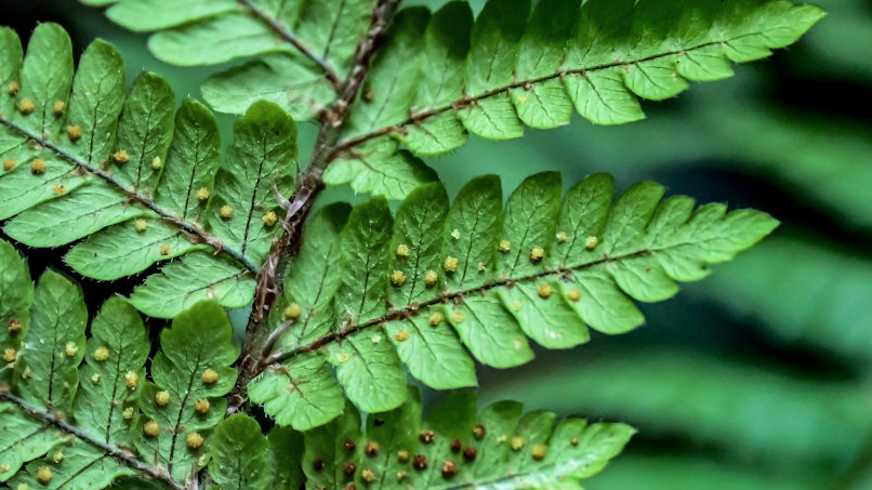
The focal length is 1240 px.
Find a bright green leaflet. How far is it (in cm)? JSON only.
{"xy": [491, 281], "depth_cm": 12.1}
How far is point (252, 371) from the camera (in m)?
0.119
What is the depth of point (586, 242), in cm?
11.9
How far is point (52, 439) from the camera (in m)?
0.119
